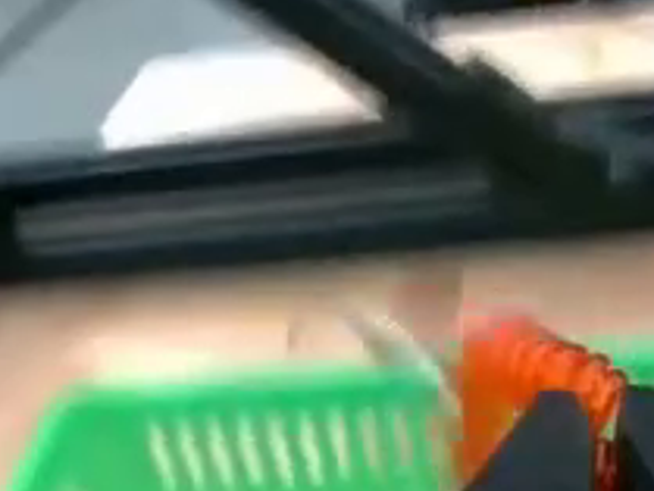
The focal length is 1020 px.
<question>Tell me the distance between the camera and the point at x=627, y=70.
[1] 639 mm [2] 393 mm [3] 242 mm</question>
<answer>[2]</answer>
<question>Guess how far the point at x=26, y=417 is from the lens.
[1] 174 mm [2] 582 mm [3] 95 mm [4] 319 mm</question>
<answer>[4]</answer>
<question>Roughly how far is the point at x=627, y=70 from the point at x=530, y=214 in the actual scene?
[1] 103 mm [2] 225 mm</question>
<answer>[1]</answer>
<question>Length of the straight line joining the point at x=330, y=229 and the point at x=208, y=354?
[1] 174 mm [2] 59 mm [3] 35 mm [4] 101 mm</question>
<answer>[2]</answer>
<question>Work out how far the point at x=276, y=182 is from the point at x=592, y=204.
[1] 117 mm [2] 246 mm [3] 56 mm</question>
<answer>[1]</answer>
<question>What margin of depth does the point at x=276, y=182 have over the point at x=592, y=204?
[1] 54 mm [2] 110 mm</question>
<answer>[1]</answer>
